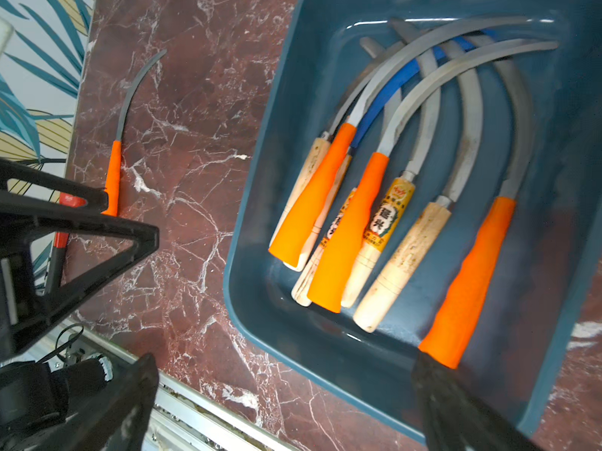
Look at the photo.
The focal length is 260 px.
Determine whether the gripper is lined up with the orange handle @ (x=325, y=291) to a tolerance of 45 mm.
no

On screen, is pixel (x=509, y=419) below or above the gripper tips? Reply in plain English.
Pixel (x=509, y=419) appears below the gripper tips in the photo.

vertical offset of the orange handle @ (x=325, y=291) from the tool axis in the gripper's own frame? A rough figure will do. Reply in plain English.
The TCP, moving up or down in the end effector's frame to center on the orange handle @ (x=325, y=291), needs to go 68 mm down.

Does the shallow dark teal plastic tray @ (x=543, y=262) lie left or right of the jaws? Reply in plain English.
The shallow dark teal plastic tray lies to the gripper's right.

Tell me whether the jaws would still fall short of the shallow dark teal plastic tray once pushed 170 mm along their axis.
no

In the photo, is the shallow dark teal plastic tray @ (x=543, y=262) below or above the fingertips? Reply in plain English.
The shallow dark teal plastic tray @ (x=543, y=262) appears above the fingertips in the photo.

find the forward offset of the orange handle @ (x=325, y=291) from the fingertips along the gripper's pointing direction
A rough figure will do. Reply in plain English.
Moving straight along its axis, the tool tip reaches the level of the orange handle @ (x=325, y=291) after 117 mm.

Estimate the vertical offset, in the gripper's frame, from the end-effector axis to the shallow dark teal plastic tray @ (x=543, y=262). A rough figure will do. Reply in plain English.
The up/down move of the end effector in its own frame that lines it up with the shallow dark teal plastic tray @ (x=543, y=262) is 21 mm down.

